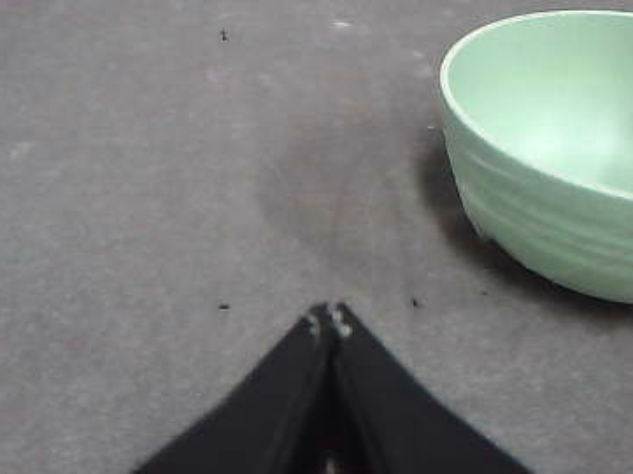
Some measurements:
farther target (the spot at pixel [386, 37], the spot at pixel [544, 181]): the spot at pixel [386, 37]
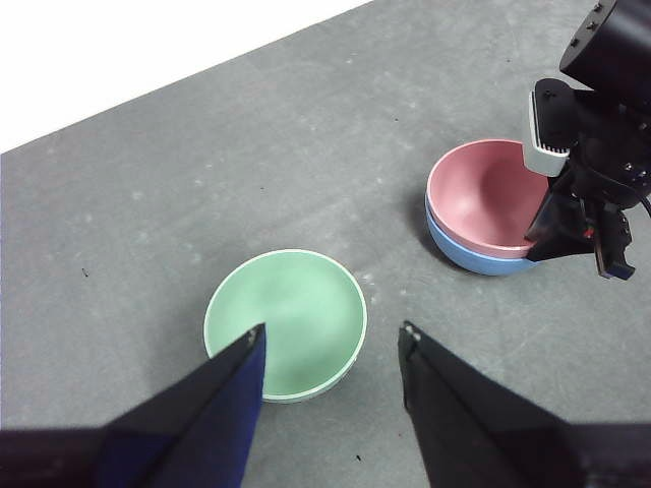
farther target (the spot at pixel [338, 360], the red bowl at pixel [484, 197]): the red bowl at pixel [484, 197]
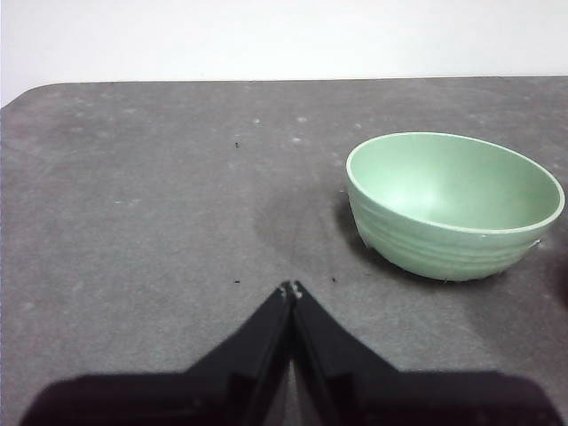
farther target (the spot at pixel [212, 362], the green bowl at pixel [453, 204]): the green bowl at pixel [453, 204]
